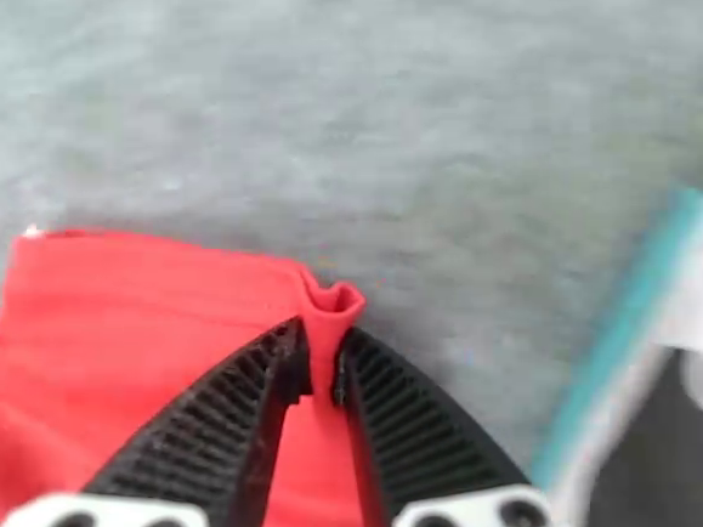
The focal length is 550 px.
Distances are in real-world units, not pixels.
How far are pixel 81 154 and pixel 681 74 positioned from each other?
0.487 feet

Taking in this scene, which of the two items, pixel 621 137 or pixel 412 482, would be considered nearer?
pixel 412 482

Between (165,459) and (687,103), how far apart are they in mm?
139

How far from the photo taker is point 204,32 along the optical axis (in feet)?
0.430

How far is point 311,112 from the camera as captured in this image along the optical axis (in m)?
0.136

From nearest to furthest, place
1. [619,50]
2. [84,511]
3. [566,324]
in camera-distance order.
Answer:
[84,511], [619,50], [566,324]

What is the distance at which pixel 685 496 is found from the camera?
11.0cm

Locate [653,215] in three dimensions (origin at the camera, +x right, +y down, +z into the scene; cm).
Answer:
(7.7, -1.2, 14.2)

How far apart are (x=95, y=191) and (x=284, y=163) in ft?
0.163

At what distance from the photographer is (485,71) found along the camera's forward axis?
0.133 meters

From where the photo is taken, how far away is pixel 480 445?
0.092 metres

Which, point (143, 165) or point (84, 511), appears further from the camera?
point (143, 165)

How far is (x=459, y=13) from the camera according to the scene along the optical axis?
0.129 m

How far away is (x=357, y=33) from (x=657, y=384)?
102 mm

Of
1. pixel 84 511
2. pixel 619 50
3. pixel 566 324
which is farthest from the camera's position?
pixel 566 324

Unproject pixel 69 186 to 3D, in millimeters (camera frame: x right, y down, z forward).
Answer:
(-73, -20, 143)

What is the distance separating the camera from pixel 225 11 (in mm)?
130

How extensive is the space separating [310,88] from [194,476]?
92mm

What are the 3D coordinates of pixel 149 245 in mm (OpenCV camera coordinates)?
(-52, -5, 143)

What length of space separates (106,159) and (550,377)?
0.437ft

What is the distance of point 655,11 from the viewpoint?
12.8cm

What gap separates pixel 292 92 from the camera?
0.135m

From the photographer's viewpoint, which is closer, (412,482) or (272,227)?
(412,482)
